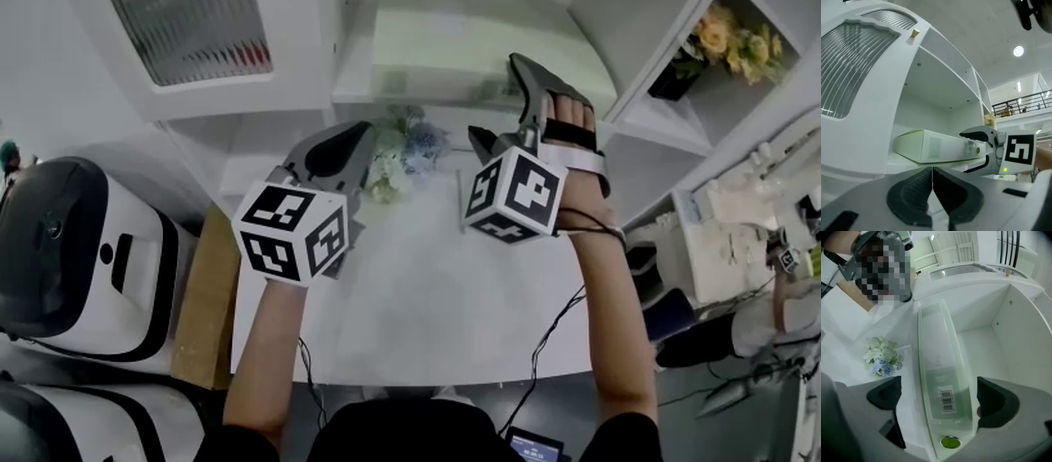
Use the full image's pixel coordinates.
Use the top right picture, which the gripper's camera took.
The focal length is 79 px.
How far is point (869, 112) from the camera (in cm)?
8.4
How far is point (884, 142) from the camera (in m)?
0.092
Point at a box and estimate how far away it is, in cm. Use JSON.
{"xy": [930, 146], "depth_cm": 13.8}
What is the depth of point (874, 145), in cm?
8.4
